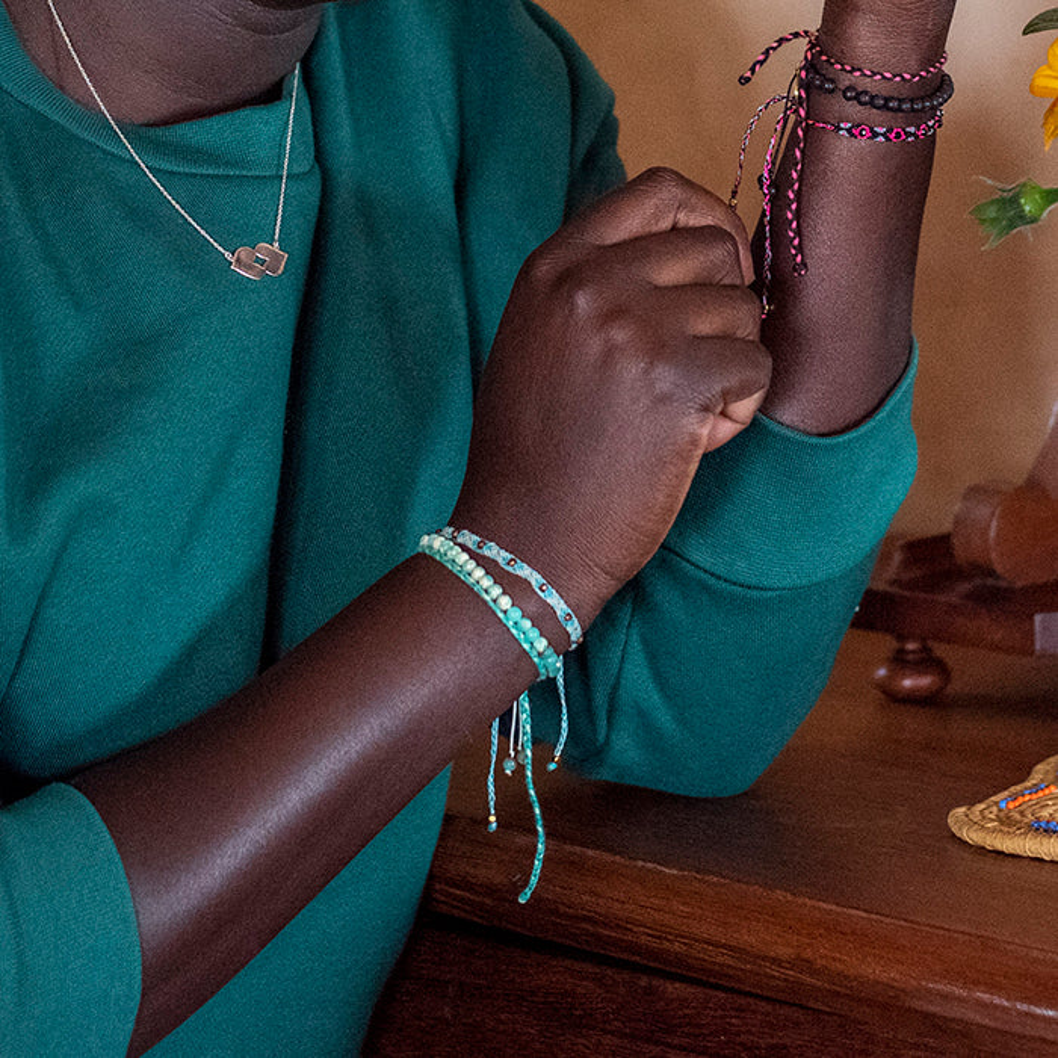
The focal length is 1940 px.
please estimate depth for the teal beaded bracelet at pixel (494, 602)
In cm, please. About 76.8 centimetres.
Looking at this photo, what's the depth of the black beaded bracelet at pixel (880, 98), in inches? About 31.4 inches.
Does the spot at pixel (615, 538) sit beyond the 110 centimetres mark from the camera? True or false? False.
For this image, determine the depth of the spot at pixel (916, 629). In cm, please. About 117.7 centimetres.
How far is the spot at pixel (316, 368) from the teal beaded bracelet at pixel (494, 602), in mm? About 232 millimetres.
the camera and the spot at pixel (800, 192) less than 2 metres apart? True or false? True.
